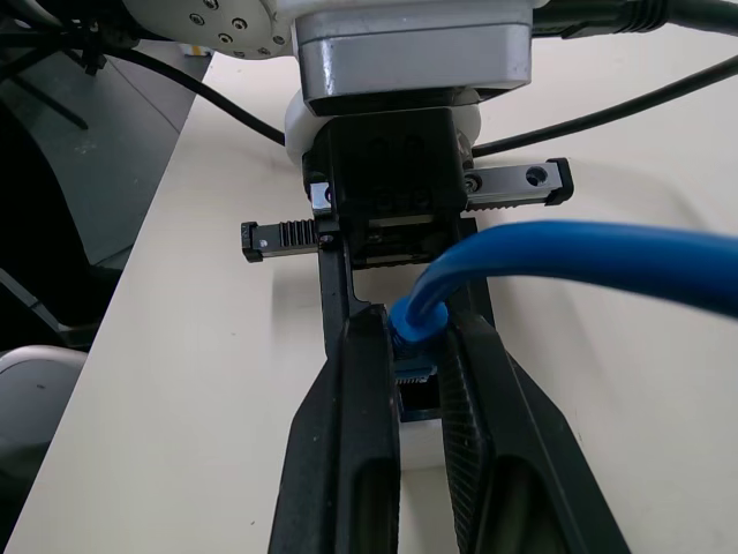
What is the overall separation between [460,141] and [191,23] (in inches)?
4.61

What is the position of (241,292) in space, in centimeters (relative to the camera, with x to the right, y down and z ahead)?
(-4.9, 0.6, 18.3)

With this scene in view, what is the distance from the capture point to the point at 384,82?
7.6 centimetres

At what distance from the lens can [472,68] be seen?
76 mm

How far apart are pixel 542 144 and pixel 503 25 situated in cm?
15.2

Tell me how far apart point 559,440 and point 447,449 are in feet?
0.07

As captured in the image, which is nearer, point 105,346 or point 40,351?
point 105,346

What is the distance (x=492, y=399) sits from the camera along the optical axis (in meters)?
0.07

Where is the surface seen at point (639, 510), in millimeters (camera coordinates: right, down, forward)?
(80, 68, 132)

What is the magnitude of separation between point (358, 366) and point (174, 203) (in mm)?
175

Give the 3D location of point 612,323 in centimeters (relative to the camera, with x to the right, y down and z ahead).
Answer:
(9.2, 1.7, 16.8)

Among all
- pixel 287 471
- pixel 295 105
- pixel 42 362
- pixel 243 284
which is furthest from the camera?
pixel 42 362

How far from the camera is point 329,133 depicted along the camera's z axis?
121 mm

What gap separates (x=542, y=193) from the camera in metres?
0.13

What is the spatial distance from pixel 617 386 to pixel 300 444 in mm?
132

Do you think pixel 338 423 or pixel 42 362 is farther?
pixel 42 362

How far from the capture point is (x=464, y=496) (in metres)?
0.07

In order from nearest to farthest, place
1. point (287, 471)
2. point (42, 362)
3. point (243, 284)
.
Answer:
point (287, 471)
point (243, 284)
point (42, 362)

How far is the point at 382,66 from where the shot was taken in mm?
75

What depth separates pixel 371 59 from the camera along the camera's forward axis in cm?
7.5

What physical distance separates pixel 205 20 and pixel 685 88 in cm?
17.6

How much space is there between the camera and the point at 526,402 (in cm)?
6.7

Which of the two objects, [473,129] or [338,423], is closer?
[338,423]
